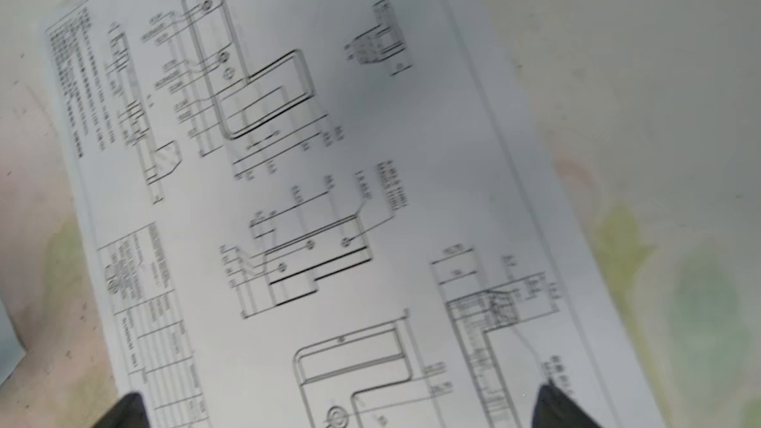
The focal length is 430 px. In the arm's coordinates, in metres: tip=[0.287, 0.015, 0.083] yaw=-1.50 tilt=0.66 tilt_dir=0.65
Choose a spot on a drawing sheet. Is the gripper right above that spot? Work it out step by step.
Drawing sheet: at (308, 194)
Spot straight below the gripper: (402, 322)
Offset right in the image: about -0.037 m
Offset up in the image: about 0.044 m
Image right, in the arm's axes = (cos(yaw), sin(yaw)) = (cos(-1.50), sin(-1.50)) = (0.071, -0.997)
Image up, in the arm's axes = (-sin(yaw), cos(yaw)) = (0.997, 0.071)
Move = offset right * image right + offset up * image up = -0.037 * (0.071, -0.997) + 0.044 * (0.997, 0.071) = (0.041, 0.040) m
Goal = tip + move = (0.287, 0.015) + (0.041, 0.040) = (0.328, 0.055) m
Length of the move = sqrt(0.041^2 + 0.040^2) = 0.057 m
Lined up (within 0.02 m)? 0.057 >= 0.02, so no
